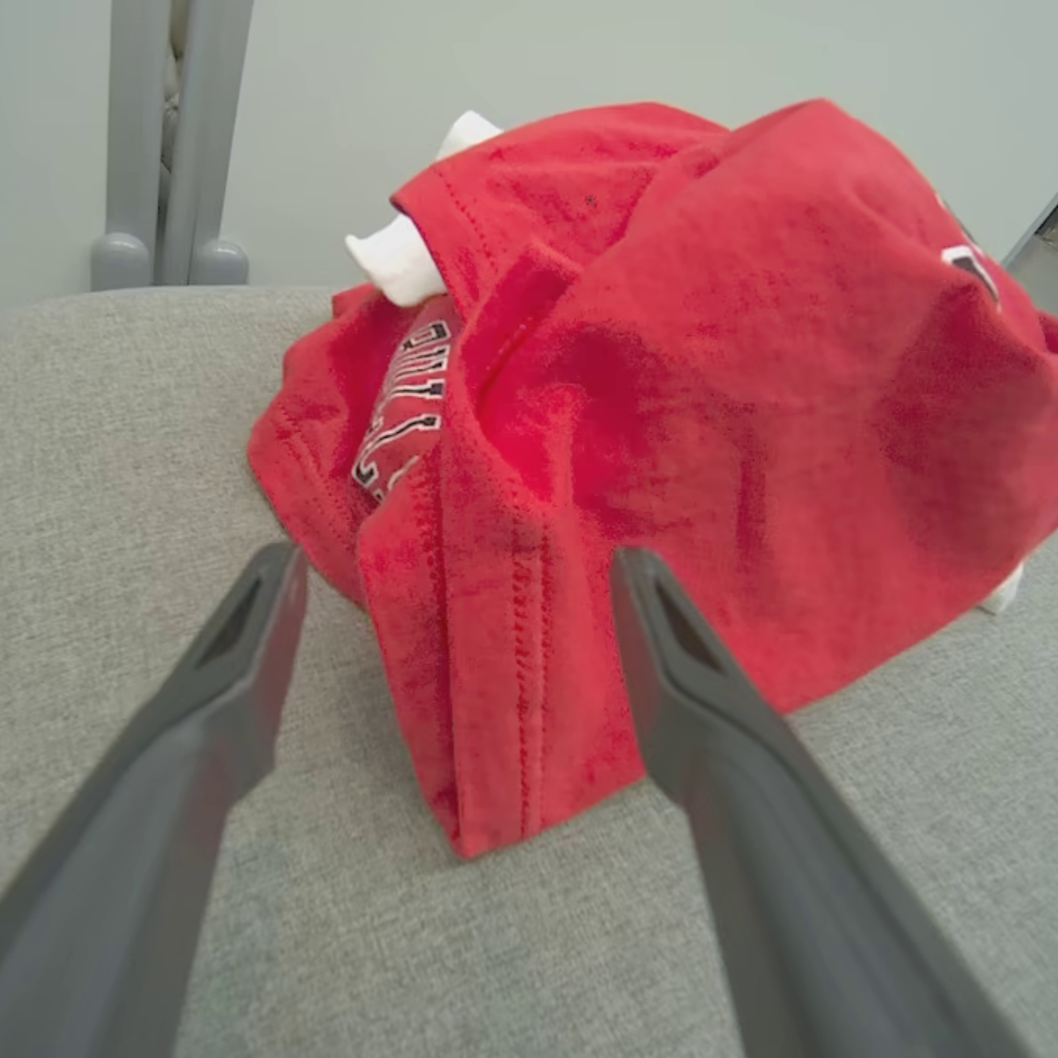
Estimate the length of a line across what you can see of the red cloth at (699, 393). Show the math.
Physical size ≈ 14.8 cm
Opposite edges: (335, 585), (974, 249)
Apparent size = √((974 − 335)² + (585 − 249)²) = 722 px
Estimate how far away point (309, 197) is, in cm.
56.5
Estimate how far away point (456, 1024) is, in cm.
13.3
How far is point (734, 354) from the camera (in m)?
0.131
